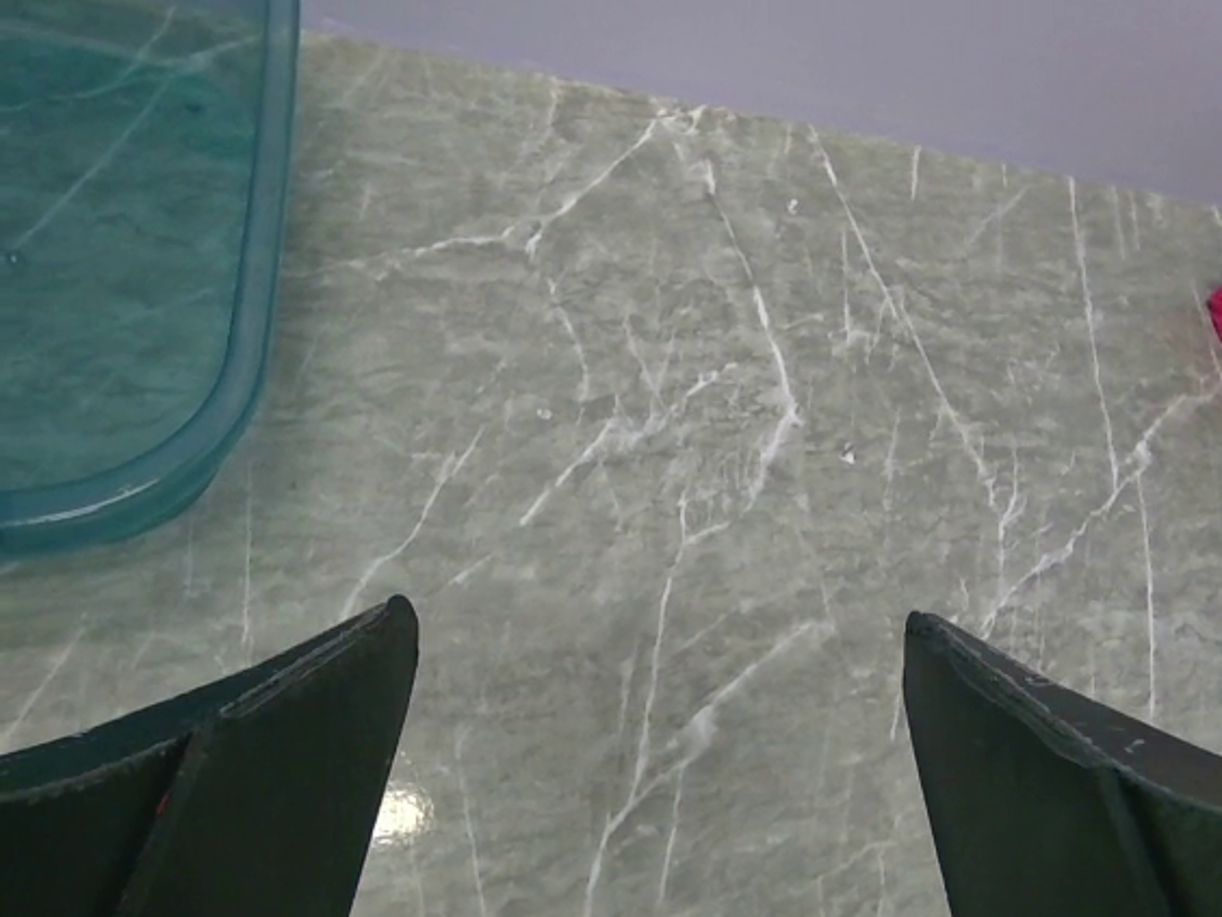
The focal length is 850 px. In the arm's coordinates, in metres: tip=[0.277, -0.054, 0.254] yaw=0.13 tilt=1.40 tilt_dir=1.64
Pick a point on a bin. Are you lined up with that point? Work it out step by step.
Bin: at (131, 415)
Spot straight below the gripper: (501, 841)
Offset right in the image: about -0.188 m
Offset up in the image: about 0.172 m
Image right, in the arm's axes = (cos(yaw), sin(yaw)) = (cos(0.13), sin(0.13)) = (0.992, 0.130)
Image up, in the arm's axes = (-sin(yaw), cos(yaw)) = (-0.130, 0.992)
Move = offset right * image right + offset up * image up = -0.188 * (0.992, 0.130) + 0.172 * (-0.130, 0.992) = (-0.209, 0.146) m
New position = tip + move = (0.277, -0.054) + (-0.209, 0.146) = (0.068, 0.092) m
Length of the move = sqrt((-0.209)^2 + 0.146^2) = 0.255 m
Lined up (within 0.02 m)? 0.255 >= 0.02, so no
